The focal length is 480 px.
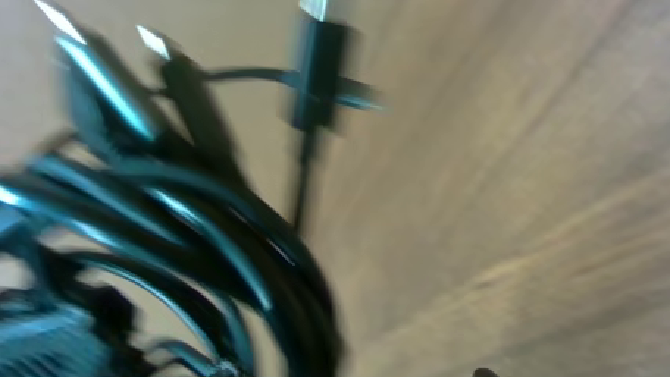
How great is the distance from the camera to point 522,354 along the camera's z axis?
0.40 m

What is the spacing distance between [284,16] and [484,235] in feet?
1.25

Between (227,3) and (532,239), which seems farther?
(227,3)

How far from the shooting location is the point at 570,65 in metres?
0.36

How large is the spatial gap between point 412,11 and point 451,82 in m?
0.14

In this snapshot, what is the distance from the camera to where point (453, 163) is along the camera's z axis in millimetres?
507

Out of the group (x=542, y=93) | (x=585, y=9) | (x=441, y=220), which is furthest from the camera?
(x=441, y=220)

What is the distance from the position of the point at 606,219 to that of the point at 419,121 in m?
0.29

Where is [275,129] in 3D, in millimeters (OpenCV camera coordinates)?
(-99, -98, 820)

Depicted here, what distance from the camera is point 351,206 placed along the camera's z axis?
0.77 metres

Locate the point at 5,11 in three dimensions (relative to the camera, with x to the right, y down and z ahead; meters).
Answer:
(-0.381, -0.205, 0.587)

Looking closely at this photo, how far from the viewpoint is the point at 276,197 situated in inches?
39.99

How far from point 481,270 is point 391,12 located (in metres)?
0.37

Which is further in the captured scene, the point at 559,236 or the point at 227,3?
the point at 227,3

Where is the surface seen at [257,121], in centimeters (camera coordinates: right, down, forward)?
(-12.5, -10.9, 79.7)

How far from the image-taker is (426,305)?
548 millimetres

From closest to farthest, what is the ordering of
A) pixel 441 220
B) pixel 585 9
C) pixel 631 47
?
pixel 631 47, pixel 585 9, pixel 441 220

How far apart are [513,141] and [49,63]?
1.959ft

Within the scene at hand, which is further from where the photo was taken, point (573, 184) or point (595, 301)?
point (573, 184)

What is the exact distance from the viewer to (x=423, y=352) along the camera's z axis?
0.55 metres

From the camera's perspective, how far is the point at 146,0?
588mm

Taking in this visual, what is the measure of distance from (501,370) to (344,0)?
47.0 centimetres

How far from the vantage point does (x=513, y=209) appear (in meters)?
0.42
